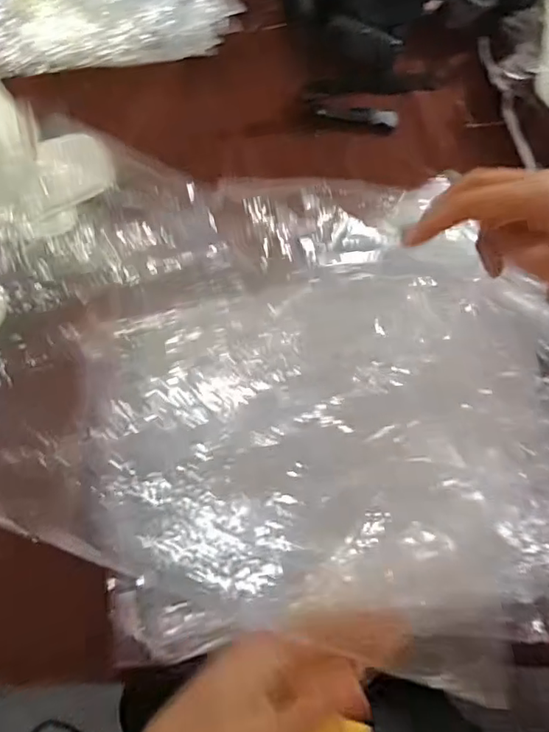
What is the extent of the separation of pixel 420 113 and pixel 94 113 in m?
0.415

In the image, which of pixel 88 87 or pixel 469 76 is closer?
pixel 88 87

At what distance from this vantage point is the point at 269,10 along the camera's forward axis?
680mm

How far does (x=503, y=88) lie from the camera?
73.4 centimetres

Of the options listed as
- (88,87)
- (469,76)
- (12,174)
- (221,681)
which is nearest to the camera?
(221,681)

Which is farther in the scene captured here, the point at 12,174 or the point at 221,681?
the point at 12,174

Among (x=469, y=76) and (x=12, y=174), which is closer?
(x=12, y=174)

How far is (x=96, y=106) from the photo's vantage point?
23.94 inches

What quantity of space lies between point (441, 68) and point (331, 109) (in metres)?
0.219

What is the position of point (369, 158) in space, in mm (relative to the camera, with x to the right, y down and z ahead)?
(118, -268, 691)

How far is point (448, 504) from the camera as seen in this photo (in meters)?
0.589

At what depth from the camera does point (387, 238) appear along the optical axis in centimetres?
36.9

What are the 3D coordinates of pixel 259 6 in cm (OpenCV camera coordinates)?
(-1.8, -49.2, 67.9)

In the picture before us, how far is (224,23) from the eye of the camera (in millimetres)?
661

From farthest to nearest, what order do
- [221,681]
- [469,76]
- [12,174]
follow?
1. [469,76]
2. [12,174]
3. [221,681]

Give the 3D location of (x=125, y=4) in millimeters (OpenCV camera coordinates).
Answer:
(-196, -480, 639)

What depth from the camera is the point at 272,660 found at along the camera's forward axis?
1.082 feet

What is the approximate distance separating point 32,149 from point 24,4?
24.9cm

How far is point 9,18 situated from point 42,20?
0.153ft

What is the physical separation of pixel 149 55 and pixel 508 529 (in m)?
0.636

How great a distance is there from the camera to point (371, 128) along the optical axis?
27.17 inches

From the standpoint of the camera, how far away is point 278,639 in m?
0.333
